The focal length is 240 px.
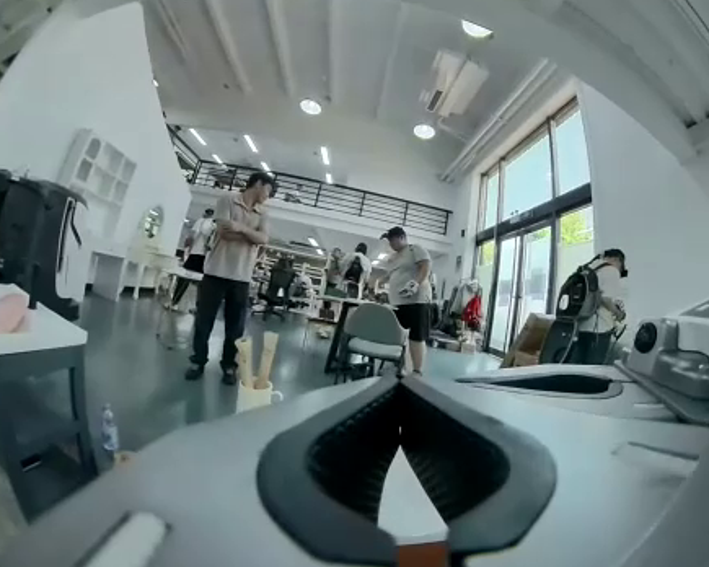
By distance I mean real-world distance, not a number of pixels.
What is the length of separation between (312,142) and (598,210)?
705.5cm

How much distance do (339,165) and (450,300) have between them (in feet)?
16.73

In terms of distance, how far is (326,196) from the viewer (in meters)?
6.77

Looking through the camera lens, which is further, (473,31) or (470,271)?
(470,271)

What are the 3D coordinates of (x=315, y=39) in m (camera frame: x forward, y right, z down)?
(4.144, -1.152, -5.501)

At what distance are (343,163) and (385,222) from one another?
2306 millimetres

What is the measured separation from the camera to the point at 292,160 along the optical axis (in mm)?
7822

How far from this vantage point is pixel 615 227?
171.1cm

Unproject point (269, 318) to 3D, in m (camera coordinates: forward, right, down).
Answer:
(4.838, -1.661, 0.695)

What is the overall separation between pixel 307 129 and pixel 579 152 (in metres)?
6.83

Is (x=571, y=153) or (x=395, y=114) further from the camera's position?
(x=395, y=114)

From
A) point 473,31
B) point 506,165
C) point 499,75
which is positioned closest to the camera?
point 473,31

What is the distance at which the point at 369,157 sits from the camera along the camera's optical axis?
665.2cm

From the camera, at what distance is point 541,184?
3.35 m

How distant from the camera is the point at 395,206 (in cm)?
674.2

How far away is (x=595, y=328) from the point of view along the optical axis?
126.9 centimetres

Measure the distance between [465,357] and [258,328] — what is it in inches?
133.65

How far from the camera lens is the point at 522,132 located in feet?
11.96

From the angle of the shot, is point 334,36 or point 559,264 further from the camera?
point 334,36

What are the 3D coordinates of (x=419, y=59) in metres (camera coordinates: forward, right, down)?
(3.933, 1.233, -4.838)

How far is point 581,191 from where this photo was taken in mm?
2431

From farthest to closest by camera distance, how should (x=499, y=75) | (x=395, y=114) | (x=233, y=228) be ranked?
(x=395, y=114) → (x=499, y=75) → (x=233, y=228)

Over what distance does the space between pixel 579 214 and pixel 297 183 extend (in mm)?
7053
